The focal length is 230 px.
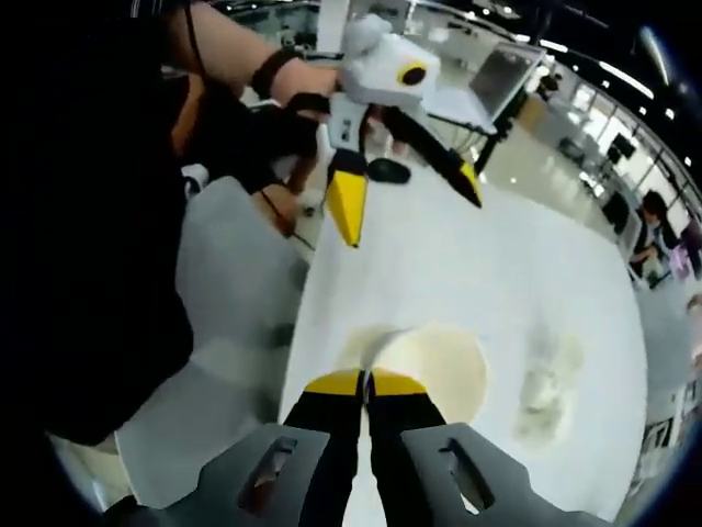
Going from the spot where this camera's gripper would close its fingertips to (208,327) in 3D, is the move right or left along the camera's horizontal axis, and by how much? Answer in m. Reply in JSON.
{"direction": "left", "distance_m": 0.179}

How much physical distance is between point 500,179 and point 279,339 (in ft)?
8.79

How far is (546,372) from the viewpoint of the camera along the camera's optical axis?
0.789ft

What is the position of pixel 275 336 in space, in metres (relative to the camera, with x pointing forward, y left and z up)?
(0.300, 0.121, -0.097)

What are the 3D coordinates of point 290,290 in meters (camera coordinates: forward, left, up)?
(0.330, 0.107, -0.034)

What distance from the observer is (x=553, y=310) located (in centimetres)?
35.0

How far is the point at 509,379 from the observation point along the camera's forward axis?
0.913ft

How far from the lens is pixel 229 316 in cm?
23.5

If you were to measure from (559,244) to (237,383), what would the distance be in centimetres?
74.8

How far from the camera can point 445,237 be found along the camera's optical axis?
15.79 inches

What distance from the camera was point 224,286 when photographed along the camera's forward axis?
8.94 inches

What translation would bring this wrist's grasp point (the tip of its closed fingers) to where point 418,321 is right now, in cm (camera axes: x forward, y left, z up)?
(18.8, -6.7, -2.0)

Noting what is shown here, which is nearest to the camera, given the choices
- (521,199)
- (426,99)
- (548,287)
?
(548,287)

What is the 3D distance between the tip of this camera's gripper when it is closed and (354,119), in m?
0.18

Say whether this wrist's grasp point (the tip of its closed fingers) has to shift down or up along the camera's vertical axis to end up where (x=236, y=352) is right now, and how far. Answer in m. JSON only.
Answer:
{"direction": "down", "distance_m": 0.049}

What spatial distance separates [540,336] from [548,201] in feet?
9.38

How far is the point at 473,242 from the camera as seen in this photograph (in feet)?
1.33

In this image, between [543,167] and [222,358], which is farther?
[543,167]

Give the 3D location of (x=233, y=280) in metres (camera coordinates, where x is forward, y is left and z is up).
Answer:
(0.238, 0.149, -0.015)

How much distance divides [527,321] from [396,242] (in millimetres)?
278

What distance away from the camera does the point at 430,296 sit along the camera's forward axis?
0.34 m

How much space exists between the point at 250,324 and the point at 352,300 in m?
0.14

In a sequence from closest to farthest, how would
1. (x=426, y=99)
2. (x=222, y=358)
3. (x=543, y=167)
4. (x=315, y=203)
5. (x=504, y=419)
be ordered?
(x=222, y=358)
(x=504, y=419)
(x=426, y=99)
(x=315, y=203)
(x=543, y=167)

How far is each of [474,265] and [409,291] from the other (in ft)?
0.46

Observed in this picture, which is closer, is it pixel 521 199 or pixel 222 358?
pixel 222 358

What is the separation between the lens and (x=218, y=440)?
0.19 meters

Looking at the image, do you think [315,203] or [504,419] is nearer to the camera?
[504,419]
